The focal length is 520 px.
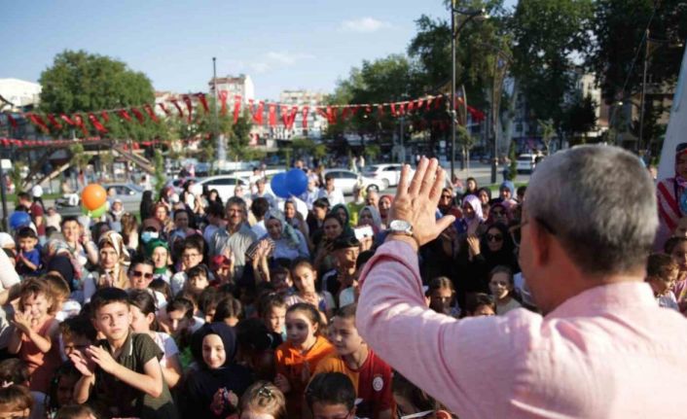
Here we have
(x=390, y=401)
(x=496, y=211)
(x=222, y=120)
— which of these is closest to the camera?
(x=390, y=401)

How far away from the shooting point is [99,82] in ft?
173

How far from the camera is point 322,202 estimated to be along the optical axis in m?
8.42

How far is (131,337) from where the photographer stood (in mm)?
3043

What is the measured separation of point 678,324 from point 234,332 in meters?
3.19

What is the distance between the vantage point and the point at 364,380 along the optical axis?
133 inches

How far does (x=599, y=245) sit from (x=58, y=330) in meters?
4.07

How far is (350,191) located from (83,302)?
2088 centimetres

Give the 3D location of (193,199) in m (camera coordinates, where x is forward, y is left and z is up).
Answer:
(11.82, 3.42, 0.22)

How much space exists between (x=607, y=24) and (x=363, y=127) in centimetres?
2852

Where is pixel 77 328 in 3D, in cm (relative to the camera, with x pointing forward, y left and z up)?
(369, 189, -84)

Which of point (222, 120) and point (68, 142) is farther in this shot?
point (222, 120)

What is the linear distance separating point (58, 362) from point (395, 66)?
5717 cm

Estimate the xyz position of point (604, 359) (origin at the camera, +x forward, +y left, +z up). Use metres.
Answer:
(0.91, -0.46, -0.26)

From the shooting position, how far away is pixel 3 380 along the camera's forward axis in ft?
11.4

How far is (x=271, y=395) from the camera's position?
9.54 feet

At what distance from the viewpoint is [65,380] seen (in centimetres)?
329

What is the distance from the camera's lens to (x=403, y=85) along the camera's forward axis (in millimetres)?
55844

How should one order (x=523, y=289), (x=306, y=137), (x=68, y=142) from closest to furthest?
1. (x=523, y=289)
2. (x=68, y=142)
3. (x=306, y=137)

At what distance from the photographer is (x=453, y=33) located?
13664 millimetres

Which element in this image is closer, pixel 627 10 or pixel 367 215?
pixel 367 215

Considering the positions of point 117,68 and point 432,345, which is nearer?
point 432,345

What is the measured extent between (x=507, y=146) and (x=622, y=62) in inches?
498
